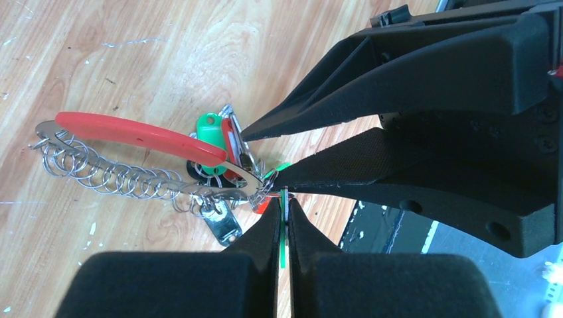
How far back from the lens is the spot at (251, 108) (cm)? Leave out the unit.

24.1

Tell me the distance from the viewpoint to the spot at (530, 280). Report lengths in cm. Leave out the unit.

46.9

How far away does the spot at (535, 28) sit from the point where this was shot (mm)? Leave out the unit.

67

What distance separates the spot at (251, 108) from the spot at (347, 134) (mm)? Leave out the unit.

101

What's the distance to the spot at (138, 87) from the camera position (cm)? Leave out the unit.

20.5

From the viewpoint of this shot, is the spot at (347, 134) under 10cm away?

no

